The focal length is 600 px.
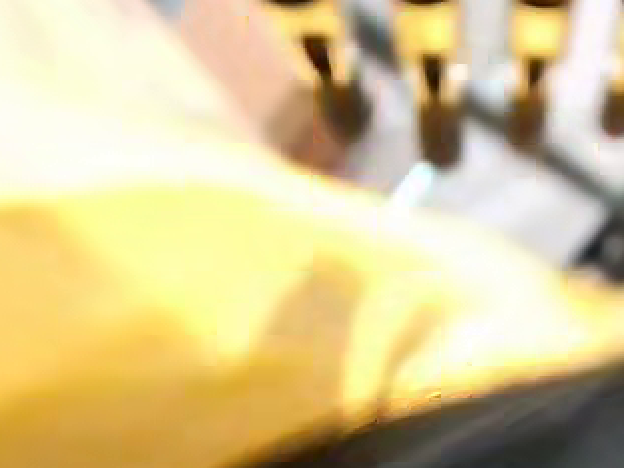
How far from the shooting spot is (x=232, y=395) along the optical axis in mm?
80

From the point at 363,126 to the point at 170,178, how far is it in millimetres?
47

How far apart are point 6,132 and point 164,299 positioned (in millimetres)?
50

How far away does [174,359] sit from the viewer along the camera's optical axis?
8.2 centimetres

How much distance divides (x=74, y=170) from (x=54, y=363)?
4.3 centimetres

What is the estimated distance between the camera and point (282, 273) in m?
0.10

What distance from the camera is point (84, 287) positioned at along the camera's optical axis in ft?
0.31

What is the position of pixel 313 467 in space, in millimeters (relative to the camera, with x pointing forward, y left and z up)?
(72, 0, -27)

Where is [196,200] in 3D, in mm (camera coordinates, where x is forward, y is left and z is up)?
(124, 21, 6)

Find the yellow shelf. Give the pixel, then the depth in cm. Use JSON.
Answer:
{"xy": [40, 361], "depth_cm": 8.5}

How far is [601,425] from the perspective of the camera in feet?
0.33

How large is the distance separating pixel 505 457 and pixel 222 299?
0.157 ft

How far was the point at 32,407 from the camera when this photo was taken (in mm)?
81

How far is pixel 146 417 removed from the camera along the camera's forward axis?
75 millimetres

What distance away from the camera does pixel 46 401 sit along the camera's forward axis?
0.08 m
